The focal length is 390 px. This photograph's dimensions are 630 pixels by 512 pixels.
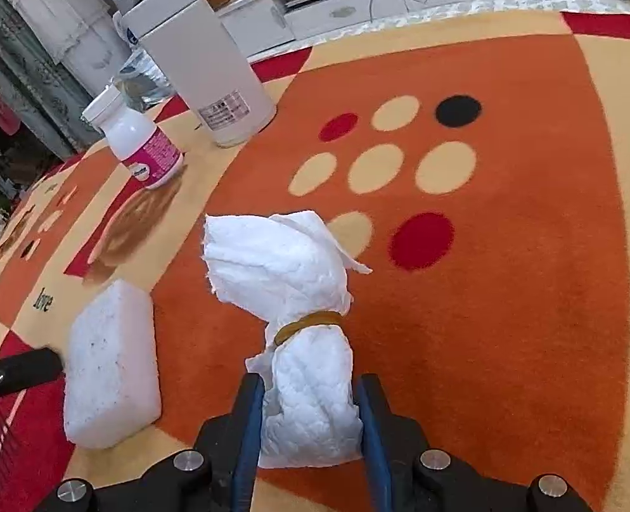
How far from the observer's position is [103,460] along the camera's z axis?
16.9cm

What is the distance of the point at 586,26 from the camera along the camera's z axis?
0.713ft

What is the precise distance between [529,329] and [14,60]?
271.5 centimetres

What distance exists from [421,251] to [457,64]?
6.70 inches

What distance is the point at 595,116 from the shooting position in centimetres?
16.3

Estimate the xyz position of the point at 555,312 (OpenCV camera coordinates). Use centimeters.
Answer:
(8.5, 1.8, 11.8)

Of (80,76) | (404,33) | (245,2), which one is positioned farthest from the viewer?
(80,76)

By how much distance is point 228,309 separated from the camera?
0.193 m

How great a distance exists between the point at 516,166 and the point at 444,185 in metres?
0.038

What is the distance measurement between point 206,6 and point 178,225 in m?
0.175

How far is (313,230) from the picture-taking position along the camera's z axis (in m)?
0.135

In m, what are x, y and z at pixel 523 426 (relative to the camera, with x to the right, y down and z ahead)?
(0.066, 0.052, 0.101)

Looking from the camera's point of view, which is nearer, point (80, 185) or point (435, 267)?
point (435, 267)

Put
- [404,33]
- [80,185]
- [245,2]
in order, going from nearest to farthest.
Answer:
[404,33], [80,185], [245,2]

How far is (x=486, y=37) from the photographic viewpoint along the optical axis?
0.845 feet

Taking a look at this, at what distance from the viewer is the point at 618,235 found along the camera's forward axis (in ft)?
0.399

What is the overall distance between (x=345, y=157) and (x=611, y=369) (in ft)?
0.592

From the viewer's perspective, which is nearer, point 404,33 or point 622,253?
point 622,253

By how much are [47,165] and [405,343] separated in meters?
3.301

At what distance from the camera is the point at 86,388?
0.553ft

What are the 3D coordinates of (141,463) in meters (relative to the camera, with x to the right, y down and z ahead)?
(-0.084, 0.099, 0.157)

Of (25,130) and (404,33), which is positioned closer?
(404,33)

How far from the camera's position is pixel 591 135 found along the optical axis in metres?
0.156
